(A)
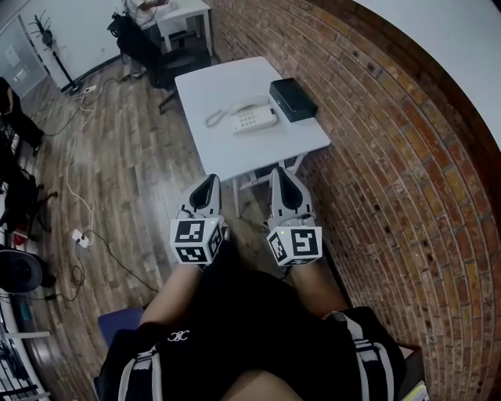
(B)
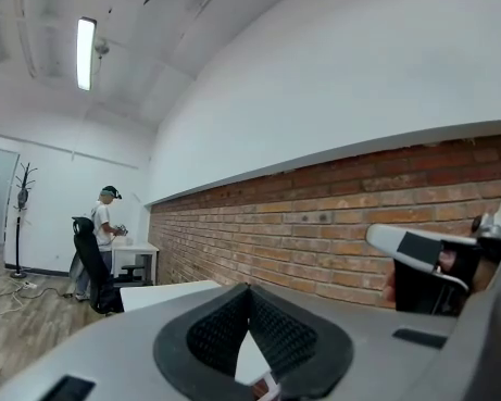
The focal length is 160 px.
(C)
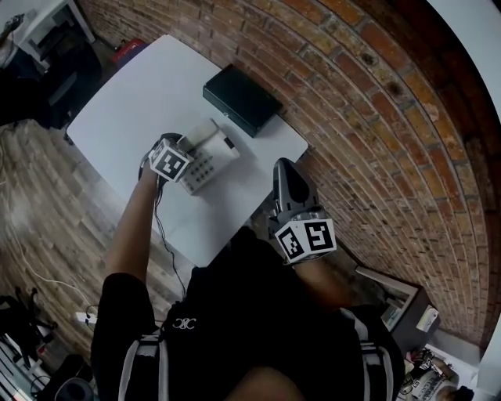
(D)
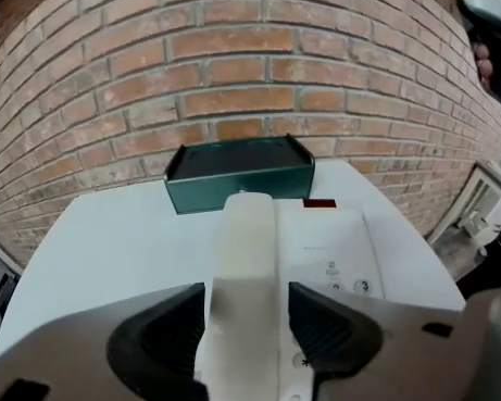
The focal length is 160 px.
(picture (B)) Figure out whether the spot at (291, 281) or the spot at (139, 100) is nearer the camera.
the spot at (291, 281)
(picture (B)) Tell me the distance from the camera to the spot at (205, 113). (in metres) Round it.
around 1.4 meters
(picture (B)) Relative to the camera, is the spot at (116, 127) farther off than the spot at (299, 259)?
yes
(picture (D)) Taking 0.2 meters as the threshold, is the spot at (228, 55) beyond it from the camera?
yes
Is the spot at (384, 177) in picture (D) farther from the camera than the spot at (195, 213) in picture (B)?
no
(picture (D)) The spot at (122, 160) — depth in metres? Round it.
around 0.3 meters
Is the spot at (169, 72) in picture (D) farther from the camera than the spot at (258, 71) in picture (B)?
no
